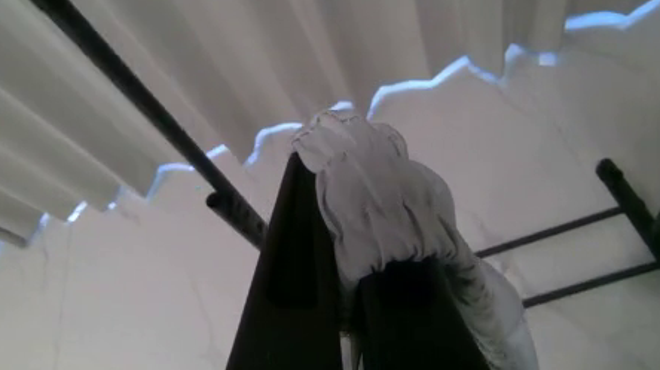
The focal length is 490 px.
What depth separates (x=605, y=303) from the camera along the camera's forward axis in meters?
1.120

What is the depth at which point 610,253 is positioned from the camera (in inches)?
45.88

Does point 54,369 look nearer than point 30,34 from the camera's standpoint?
No

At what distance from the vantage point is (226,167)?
1.588 metres

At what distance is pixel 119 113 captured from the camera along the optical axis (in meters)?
1.387

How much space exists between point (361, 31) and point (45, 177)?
108.1cm

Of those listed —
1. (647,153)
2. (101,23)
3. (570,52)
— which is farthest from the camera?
(570,52)

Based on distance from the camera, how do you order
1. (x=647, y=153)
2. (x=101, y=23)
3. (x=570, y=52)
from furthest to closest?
(x=570, y=52)
(x=647, y=153)
(x=101, y=23)

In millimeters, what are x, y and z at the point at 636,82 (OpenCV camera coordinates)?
(819, -276, 1353)

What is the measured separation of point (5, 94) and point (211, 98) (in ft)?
1.781

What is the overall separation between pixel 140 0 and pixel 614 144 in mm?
1225

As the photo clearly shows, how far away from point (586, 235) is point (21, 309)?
170.1cm

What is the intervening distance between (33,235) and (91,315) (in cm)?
46.3

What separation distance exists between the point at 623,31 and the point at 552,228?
0.660 meters

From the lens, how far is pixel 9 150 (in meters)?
1.341

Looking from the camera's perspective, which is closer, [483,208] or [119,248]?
[483,208]

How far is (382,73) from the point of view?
4.858 feet

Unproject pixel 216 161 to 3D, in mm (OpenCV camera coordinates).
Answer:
(-385, -79, 1599)

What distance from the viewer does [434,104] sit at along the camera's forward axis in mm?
1490

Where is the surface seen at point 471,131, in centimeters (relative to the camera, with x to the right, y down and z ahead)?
(40.3, -15.4, 141.6)

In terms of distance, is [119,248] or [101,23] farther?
[119,248]

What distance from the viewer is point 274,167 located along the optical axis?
1.533 m

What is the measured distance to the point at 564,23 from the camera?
1.357 m
